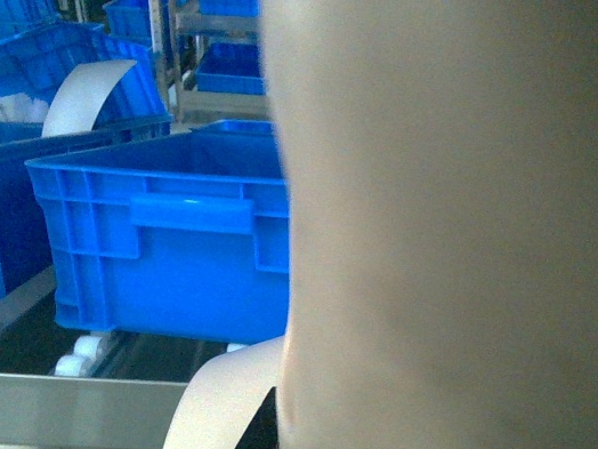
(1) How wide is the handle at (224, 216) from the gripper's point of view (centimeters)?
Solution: 2.6 centimeters.
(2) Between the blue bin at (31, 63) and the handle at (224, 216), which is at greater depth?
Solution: The blue bin.
